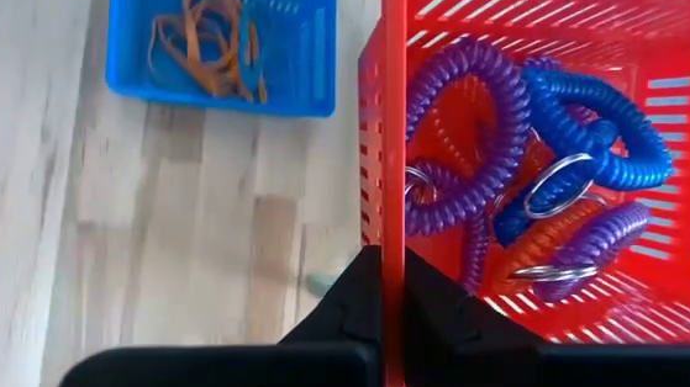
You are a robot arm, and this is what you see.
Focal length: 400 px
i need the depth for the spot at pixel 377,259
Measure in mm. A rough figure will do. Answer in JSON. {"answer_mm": 93}
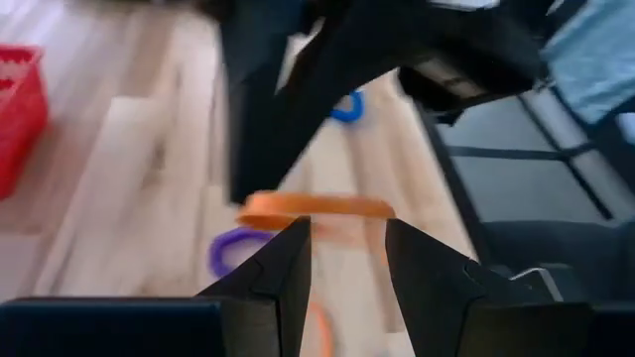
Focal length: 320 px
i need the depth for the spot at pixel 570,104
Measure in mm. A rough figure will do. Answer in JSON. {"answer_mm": 2063}
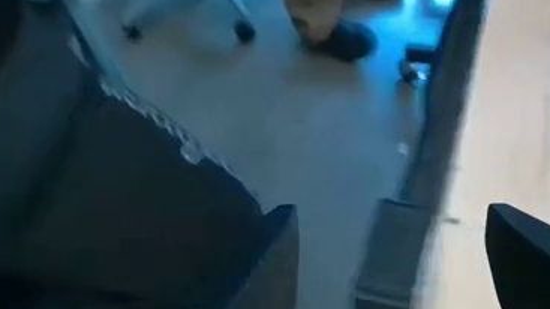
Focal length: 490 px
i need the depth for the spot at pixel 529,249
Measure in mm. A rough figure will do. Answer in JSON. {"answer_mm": 78}
